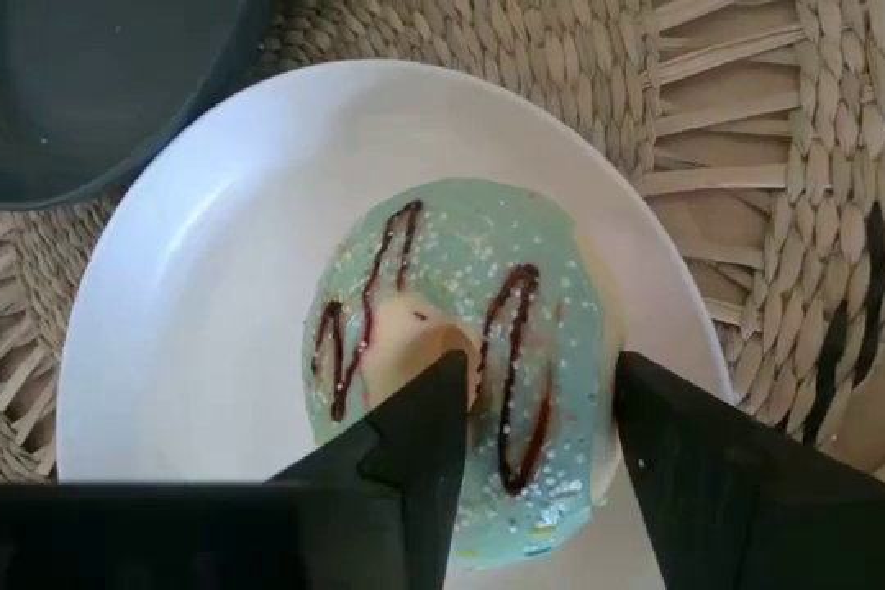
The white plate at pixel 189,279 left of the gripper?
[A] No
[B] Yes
B
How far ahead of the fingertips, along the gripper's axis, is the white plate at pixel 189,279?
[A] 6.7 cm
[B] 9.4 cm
A
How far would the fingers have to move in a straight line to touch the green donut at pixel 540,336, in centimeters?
1.5 cm
